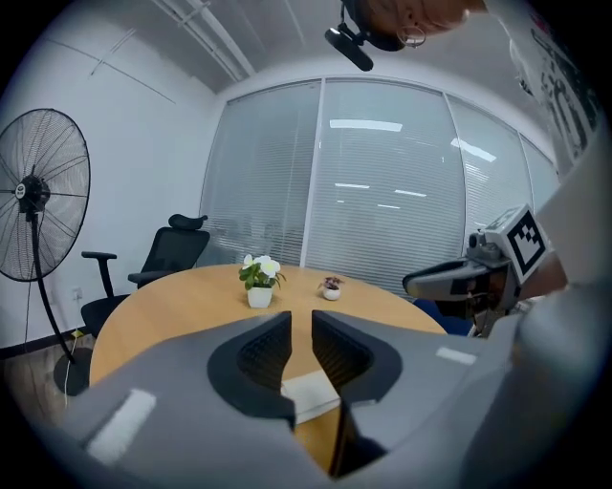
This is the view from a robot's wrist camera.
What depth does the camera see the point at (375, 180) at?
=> 846 mm
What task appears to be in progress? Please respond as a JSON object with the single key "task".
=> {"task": "A gripper appears to be positioned to grasp or handle a pale, flat object on the table, although the exact goal is not certain."}
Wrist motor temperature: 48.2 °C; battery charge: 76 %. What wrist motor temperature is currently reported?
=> The reported wrist motor temperature is 48.2 °C.
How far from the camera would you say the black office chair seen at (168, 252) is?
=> 837 mm
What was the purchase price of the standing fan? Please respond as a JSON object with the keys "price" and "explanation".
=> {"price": null, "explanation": "The purchase price of the fan cannot be determined from the photograph."}
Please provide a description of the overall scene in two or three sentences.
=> The photograph shows an indoor room, seen through a wide-angle lens, with a rounded wooden table bearing two small potted plants. A black office chair and a large black fan stand to the left, and glazed panels with slatted blinds line the background. Gripper jaws occupy the foreground, while a person and another device bearing a black-and-white marker are partly visible on the right.
